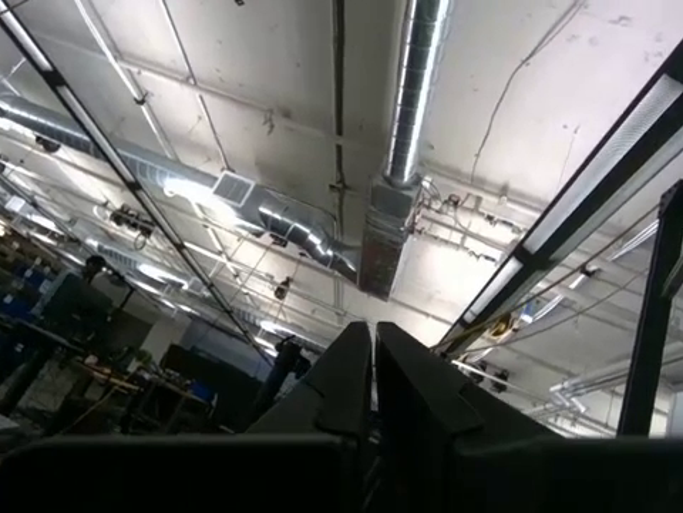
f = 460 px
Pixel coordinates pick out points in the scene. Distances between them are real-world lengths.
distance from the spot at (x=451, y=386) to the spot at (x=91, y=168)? 506 centimetres.
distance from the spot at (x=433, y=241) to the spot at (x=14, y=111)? 358 centimetres.
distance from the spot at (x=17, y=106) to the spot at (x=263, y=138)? 228 centimetres.
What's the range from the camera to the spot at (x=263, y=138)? 319 centimetres.
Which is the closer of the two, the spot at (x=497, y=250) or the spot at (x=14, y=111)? The spot at (x=497, y=250).
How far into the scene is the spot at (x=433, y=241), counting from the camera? 343 centimetres.
